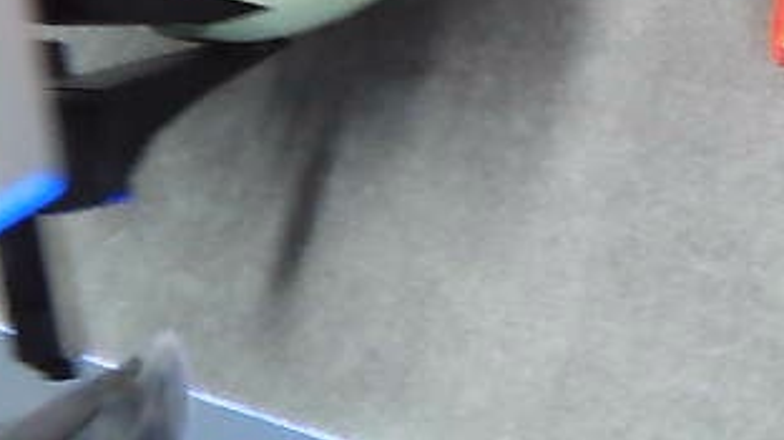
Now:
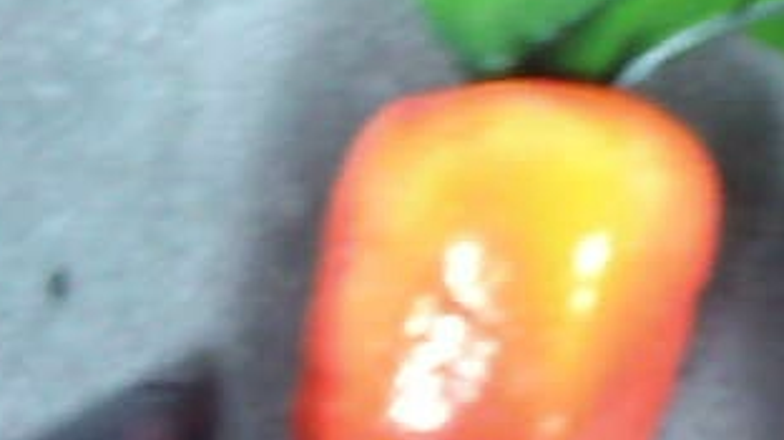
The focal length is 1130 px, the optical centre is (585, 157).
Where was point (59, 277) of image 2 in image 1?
out of view
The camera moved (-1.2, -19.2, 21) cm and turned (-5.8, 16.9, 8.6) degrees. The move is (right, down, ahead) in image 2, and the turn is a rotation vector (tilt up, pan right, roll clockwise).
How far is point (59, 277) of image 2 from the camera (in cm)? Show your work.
Match in image 1: out of view, so can't triangulate
Estimated depth ≈ 15.1 cm
